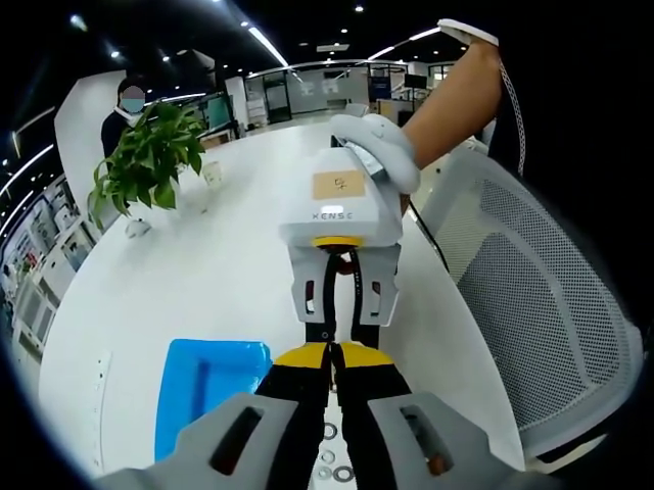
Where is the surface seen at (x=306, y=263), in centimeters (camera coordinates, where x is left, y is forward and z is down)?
(2.0, 16.6, 1.4)

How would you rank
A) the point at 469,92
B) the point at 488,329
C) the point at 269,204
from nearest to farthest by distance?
1. the point at 469,92
2. the point at 488,329
3. the point at 269,204

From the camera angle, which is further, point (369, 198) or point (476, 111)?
point (476, 111)

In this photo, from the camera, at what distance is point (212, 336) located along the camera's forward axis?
236mm

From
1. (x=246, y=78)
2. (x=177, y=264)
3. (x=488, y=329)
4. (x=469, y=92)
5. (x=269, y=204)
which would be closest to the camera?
(x=469, y=92)

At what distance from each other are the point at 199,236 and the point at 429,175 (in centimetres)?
251.0

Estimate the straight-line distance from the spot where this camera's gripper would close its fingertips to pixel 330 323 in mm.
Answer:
49

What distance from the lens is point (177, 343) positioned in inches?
6.76

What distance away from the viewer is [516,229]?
0.682 feet

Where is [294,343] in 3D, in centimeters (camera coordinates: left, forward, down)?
(4.2, 22.7, 11.1)

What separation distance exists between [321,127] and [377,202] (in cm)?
139.9

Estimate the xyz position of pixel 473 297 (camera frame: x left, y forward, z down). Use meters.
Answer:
(-0.210, 0.263, 0.076)

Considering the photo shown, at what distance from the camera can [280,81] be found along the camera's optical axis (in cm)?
470.0

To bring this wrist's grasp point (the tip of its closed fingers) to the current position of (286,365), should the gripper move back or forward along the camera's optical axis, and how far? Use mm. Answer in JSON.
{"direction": "back", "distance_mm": 36}

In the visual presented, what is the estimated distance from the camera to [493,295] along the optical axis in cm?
23.1

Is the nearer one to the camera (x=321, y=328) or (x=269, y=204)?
(x=321, y=328)

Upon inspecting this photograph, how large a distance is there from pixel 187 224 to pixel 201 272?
0.23 m

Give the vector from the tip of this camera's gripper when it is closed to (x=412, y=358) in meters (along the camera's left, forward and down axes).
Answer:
(-0.083, 0.082, 0.063)

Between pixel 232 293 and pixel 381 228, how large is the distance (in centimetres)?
26.6

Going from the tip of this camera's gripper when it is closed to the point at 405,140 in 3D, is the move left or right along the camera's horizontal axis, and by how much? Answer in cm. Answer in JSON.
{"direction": "right", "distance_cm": 3.6}

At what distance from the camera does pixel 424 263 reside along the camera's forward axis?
0.30 m

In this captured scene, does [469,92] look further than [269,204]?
No

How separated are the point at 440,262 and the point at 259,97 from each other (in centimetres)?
677.9

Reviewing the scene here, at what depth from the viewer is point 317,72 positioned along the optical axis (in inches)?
181.18

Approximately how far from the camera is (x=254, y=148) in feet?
3.33

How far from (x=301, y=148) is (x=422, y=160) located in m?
0.77

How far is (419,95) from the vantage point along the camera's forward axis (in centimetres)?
388.2
